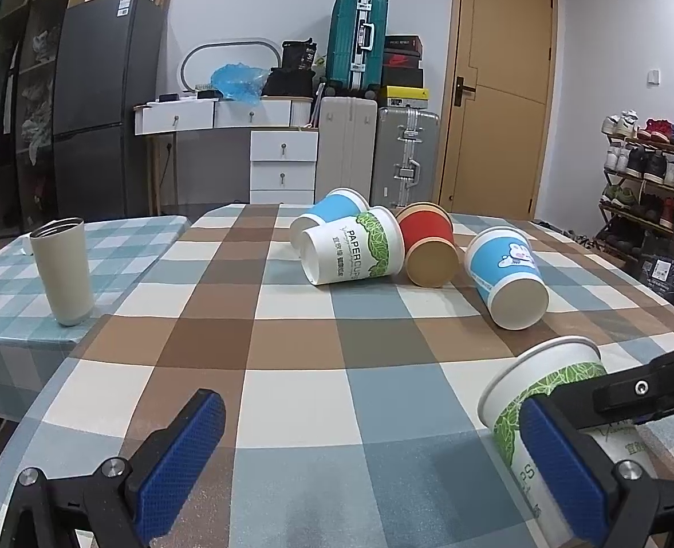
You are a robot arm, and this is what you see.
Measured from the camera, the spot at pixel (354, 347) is 26 cm away.
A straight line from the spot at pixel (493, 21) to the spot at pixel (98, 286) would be 336 cm long.
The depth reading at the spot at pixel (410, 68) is 195 cm.
